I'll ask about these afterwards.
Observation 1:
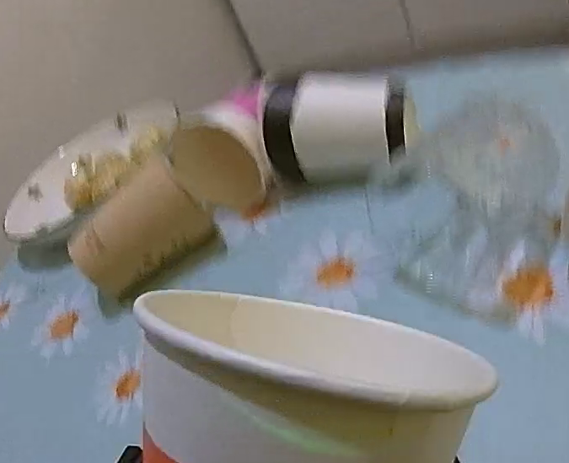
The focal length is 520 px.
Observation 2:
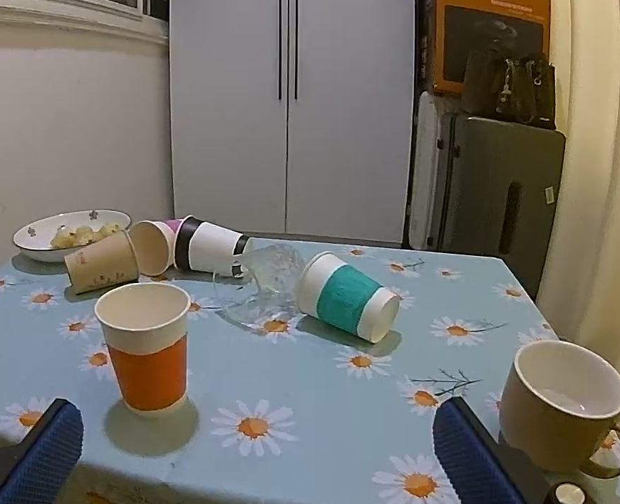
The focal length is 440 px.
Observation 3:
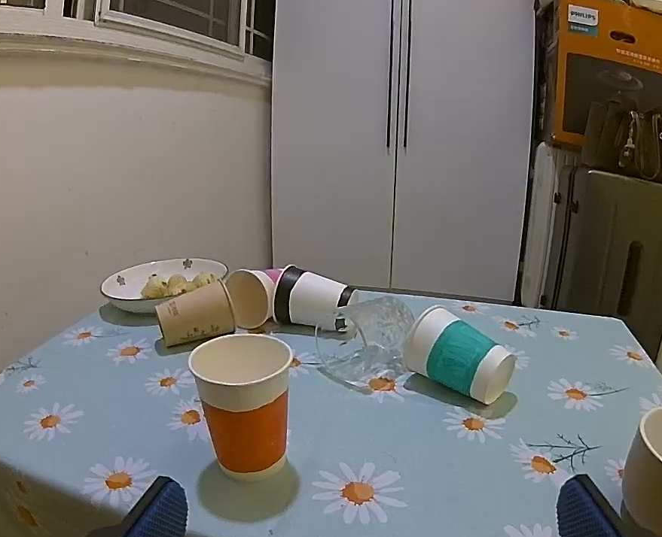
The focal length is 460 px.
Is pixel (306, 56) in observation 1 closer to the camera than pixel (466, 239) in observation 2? no
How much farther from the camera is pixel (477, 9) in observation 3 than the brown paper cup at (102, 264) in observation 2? 100 centimeters
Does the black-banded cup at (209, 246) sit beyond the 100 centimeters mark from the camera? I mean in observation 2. no
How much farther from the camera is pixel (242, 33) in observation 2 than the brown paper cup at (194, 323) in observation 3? 109 centimeters
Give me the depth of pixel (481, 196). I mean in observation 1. ~25 centimeters
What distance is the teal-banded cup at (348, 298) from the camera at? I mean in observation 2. ~43 centimeters
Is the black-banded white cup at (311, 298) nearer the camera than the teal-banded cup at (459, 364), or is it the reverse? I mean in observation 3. the teal-banded cup
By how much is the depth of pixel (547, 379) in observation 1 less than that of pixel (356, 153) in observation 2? 155 centimeters
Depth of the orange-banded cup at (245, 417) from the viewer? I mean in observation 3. ~29 centimeters
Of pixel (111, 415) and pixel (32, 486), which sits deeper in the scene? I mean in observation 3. pixel (111, 415)
